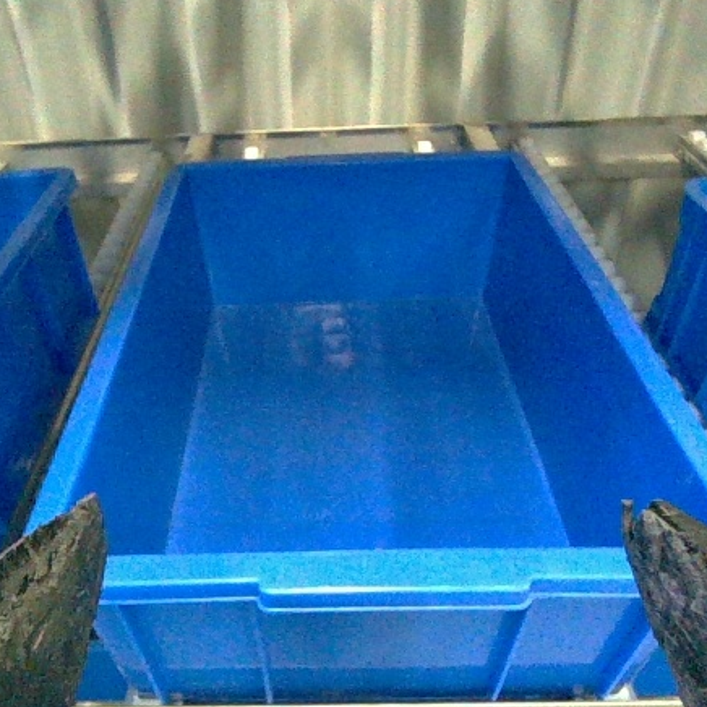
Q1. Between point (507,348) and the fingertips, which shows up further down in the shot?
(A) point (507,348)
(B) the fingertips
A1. B

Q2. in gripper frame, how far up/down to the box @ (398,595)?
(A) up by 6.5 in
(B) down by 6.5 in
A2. B

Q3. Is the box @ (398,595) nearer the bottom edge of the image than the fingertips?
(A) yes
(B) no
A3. A

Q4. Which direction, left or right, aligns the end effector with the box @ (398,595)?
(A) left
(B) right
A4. B

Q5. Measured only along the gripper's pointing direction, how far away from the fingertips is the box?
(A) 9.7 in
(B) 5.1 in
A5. B

